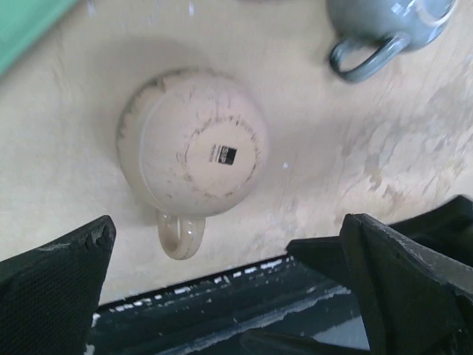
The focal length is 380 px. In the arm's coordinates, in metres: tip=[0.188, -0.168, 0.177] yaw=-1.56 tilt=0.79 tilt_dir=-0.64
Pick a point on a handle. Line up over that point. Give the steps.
Handle: at (181, 232)
Where the gripper would land: (167, 174)
Offset right in the picture ≈ 0.016 m
Offset up in the picture ≈ -0.050 m
Picture right, in the arm's axes = (cos(yaw), sin(yaw)) = (cos(-1.56), sin(-1.56)) = (0.011, -1.000)
Picture up, in the arm's axes = (-sin(yaw), cos(yaw)) = (1.000, 0.011)
Move = offset right × picture right + offset up × picture up = 0.016 × (0.011, -1.000) + (-0.050) × (1.000, 0.011) = (-0.050, -0.017) m
Goal = tip + move = (0.188, -0.168) + (-0.050, -0.017) = (0.138, -0.185) m
Distance to move = √((-0.050)² + (-0.017)²) = 0.053 m
Already lined up (within 0.02 m)? 0.053 ≥ 0.02, so no
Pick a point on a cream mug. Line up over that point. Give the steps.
Cream mug: at (191, 128)
Where the gripper would land: (167, 174)
Offset right in the picture ≈ 0.013 m
Offset up in the picture ≈ 0.026 m
Picture right, in the arm's axes = (cos(yaw), sin(yaw)) = (cos(-1.56), sin(-1.56)) = (0.011, -1.000)
Picture up, in the arm's axes = (-sin(yaw), cos(yaw)) = (1.000, 0.011)
Move = offset right × picture right + offset up × picture up = 0.013 × (0.011, -1.000) + 0.026 × (1.000, 0.011) = (0.026, -0.013) m
Goal = tip + move = (0.188, -0.168) + (0.026, -0.013) = (0.214, -0.181) m
Distance to move = √(0.026² + (-0.013)²) = 0.029 m
Already lined up (within 0.02 m)? 0.029 ≥ 0.02, so no
